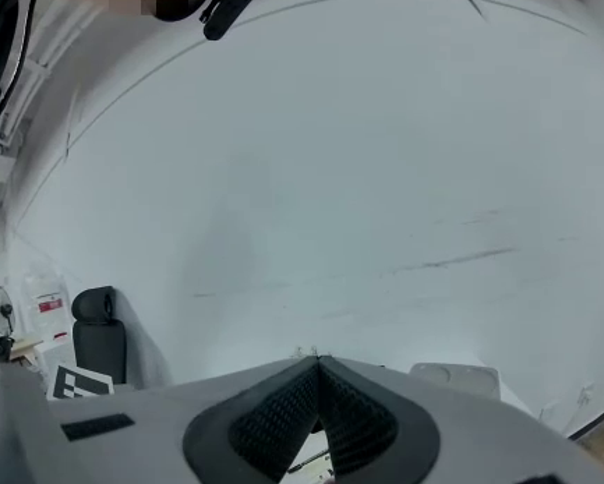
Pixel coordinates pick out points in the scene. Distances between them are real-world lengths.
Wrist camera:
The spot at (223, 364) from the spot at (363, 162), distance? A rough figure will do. 80 cm
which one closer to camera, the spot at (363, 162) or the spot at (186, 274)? the spot at (363, 162)
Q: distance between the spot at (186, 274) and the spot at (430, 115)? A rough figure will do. 94 cm
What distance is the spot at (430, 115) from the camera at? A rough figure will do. 51 cm
